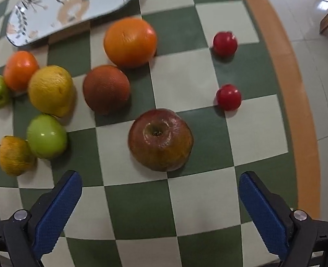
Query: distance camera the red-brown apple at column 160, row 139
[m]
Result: Roughly 0.180 m.
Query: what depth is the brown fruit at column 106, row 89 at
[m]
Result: Maybe 0.197 m.
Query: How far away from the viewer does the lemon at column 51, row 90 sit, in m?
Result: 0.198 m, roughly.
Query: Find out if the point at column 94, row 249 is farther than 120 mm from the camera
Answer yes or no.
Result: yes
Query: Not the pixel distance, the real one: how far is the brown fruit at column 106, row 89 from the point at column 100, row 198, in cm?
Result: Somewhere around 13.4 cm.
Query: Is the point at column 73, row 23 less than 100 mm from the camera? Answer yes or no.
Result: no
